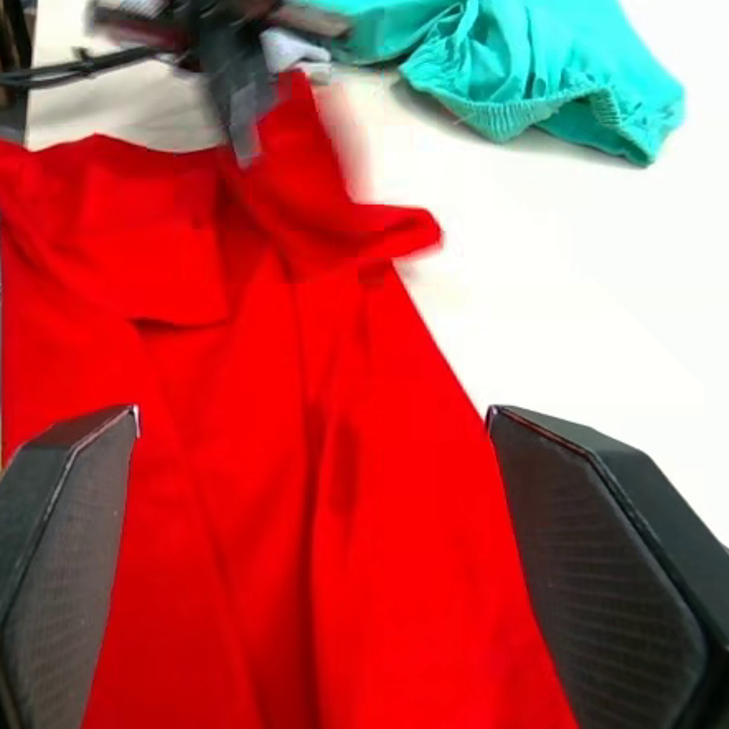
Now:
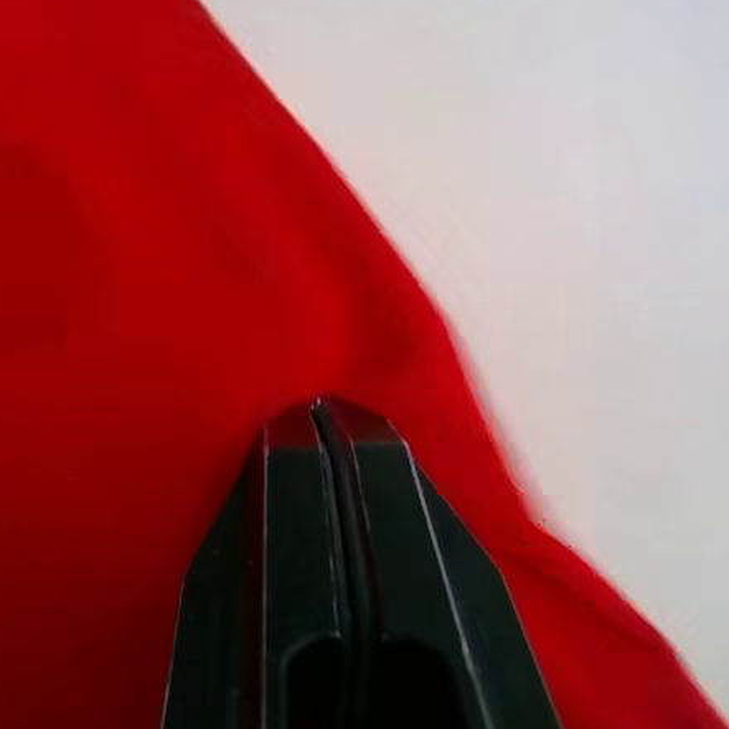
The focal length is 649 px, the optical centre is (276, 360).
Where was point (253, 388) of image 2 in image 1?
[472, 512]
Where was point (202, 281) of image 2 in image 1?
[451, 458]
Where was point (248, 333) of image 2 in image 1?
[471, 486]
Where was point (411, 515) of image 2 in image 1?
on the gripper
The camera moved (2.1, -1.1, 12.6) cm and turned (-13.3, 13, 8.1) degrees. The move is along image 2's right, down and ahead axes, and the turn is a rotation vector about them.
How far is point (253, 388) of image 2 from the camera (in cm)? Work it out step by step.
Same point in image 1: (472, 512)
Lens distortion: small
Without the rotation = (472, 512) rotated by (13.3, -13, -8.1) degrees = (324, 338)
Disparity in x = 324 - 253 = 71 px
Pixels from centre = 324 - 276 = 48 px
Depth = (focal length × move right - pixels from centre × move ahead) / disparity = (649 × 2.1 - 48 × 12.6) / 71 = (1362.9 - 604.8) / 71 = 758.1 / 71 = 10.7 cm
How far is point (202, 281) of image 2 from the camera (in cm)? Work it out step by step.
Same point in image 1: (451, 458)
Lens distortion: small
Without the rotation = (451, 458) rotated by (13.3, -13, -8.1) degrees = (300, 291)
Disparity in x = 300 - 202 = 98 px
Pixels from centre = 300 - 276 = 24 px
Depth = (focal length × move right - pixels from centre × move ahead) / disparity = (649 × 2.1 - 24 × 12.6) / 98 = (1362.9 - 302.4) / 98 = 1060.5 / 98 = 10.8 cm
